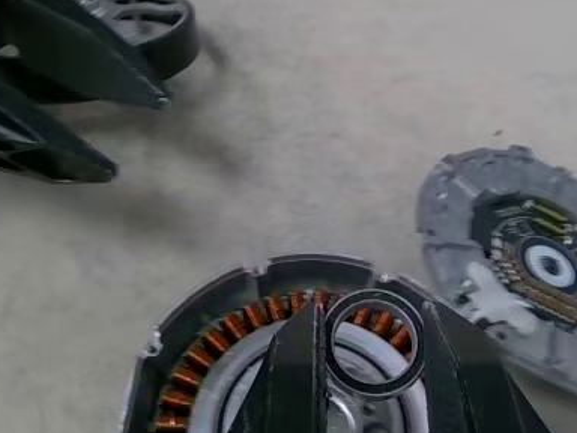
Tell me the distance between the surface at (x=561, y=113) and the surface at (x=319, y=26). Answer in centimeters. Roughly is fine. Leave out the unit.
10
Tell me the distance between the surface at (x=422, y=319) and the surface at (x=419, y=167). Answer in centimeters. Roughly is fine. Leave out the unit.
11
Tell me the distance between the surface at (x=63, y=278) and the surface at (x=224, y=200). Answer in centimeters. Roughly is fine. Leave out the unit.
5
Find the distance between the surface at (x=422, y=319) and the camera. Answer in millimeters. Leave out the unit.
93
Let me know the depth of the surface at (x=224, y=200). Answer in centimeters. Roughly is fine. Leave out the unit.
19
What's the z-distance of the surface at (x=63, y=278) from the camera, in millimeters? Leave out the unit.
172
